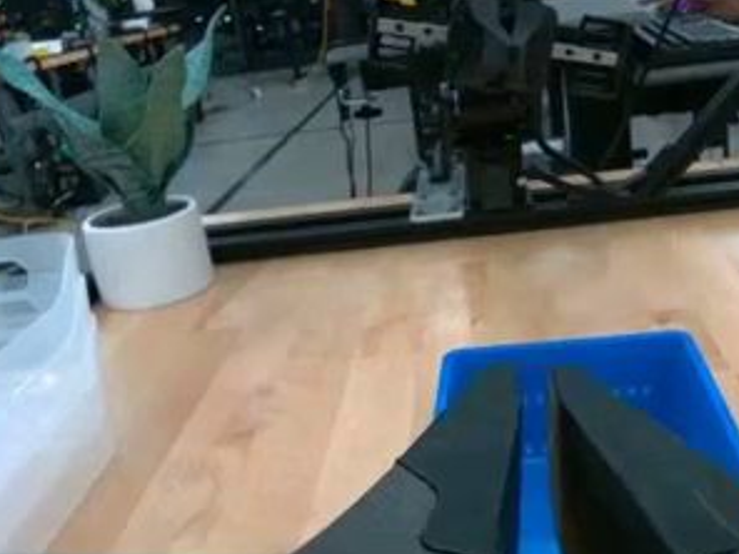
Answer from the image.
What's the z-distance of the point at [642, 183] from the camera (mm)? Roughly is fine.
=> 730
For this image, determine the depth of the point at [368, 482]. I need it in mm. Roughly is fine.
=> 412
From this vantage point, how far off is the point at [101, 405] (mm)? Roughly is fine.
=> 473
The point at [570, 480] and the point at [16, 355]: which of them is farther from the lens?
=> point at [16, 355]
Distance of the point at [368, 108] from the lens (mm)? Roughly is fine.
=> 1221
